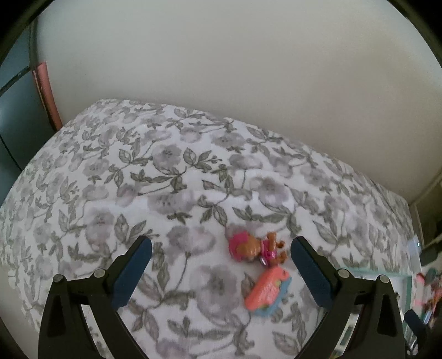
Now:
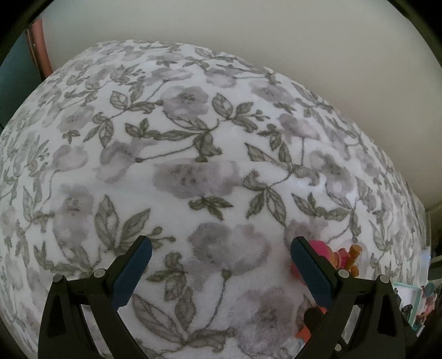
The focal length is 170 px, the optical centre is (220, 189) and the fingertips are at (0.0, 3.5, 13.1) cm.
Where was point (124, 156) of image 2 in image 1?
[131, 192]
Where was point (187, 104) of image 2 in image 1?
[167, 158]
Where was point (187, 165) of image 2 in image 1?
[165, 195]
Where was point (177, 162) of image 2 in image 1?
[161, 194]
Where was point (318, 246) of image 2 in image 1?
[245, 237]
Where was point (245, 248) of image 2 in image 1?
[199, 240]
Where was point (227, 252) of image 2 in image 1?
[188, 242]
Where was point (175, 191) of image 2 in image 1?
[159, 210]
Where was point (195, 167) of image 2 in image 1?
[169, 195]
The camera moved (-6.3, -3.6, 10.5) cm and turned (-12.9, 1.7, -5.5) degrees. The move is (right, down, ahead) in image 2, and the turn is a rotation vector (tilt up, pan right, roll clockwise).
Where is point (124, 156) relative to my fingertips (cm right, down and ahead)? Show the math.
In image 1: (131, 192)
Lens distortion: too large to triangulate
Estimated depth ~ 15.0 cm
Right of the camera ~ -9.7 cm
Down from the camera ~ -3.4 cm
From the fingertips = (right, down, depth) - fingertips = (-9.7, -3.4, 15.0) - (0.0, 3.5, 13.1) = (-9.7, -6.9, 1.9) cm
Between the fingers? no
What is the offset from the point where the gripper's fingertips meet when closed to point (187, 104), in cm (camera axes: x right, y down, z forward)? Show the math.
In image 1: (167, 158)
Lens distortion: too large to triangulate
Estimated depth ~ 18.9 cm
Right of the camera ~ -4.0 cm
Down from the camera ~ -10.6 cm
From the fingertips = (right, down, depth) - fingertips = (-4.0, -10.6, 18.9) - (0.0, 3.5, 13.1) = (-4.0, -14.1, 5.8) cm
Between the fingers? no
